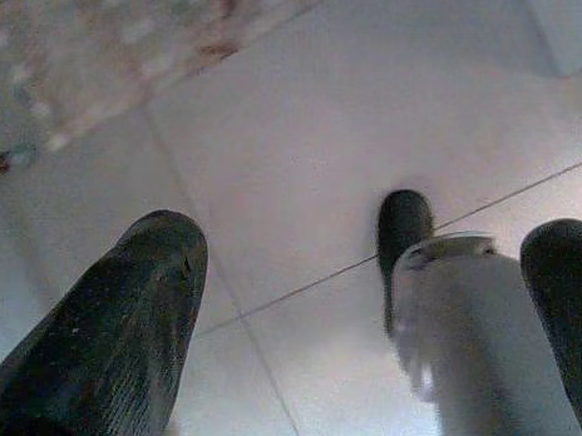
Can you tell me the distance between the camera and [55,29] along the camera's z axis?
68.5 centimetres

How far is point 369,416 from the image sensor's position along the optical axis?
0.67m

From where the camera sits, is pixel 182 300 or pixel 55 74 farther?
pixel 55 74

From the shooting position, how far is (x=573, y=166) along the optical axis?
0.60 meters

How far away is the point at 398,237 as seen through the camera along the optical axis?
23.95 inches

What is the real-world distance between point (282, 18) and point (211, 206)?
25.3cm

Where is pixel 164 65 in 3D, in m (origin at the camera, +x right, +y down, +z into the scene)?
(-0.160, -0.195, 0.668)

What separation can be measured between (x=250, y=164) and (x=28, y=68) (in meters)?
0.32

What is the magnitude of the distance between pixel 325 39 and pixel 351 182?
0.18 m

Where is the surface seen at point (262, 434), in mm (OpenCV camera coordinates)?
(-37, 291, 695)

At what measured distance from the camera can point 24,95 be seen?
2.293ft

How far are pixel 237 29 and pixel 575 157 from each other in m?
0.45

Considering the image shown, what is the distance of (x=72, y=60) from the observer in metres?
0.69

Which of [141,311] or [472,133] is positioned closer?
[141,311]

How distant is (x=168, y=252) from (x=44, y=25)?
2.356ft

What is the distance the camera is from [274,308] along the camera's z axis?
673 millimetres

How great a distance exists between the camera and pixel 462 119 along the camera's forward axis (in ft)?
2.01

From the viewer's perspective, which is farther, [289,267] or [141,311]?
[289,267]

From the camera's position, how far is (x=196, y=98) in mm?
666

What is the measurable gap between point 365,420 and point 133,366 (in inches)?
25.96

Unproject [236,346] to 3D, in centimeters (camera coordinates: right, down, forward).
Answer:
(-7.1, 16.9, 68.6)
